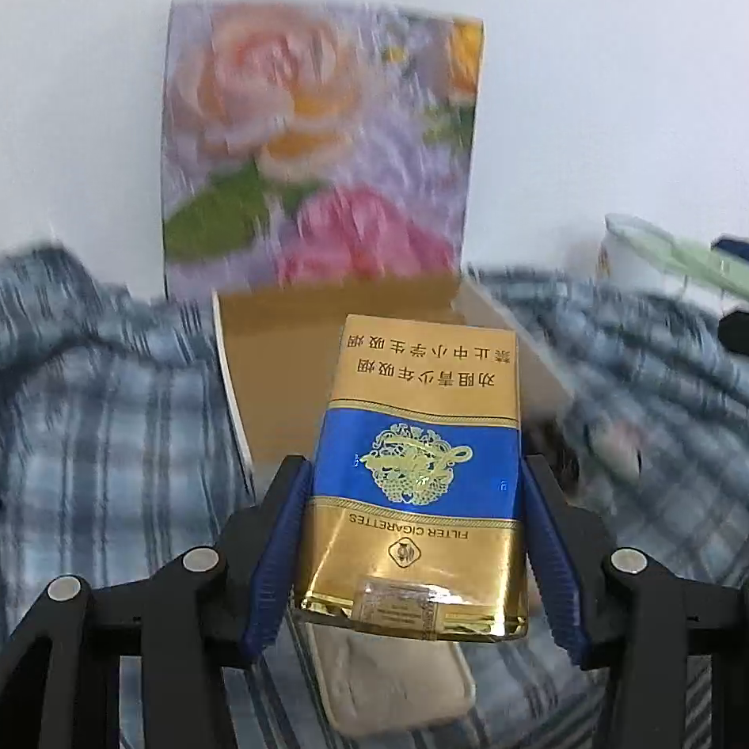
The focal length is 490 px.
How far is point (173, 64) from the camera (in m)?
0.336
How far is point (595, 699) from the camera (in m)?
0.185
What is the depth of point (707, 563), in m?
0.264
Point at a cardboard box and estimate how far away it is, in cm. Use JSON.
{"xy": [276, 336], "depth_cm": 40.1}
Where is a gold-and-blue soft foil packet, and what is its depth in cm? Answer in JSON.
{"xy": [412, 547], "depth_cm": 9.8}
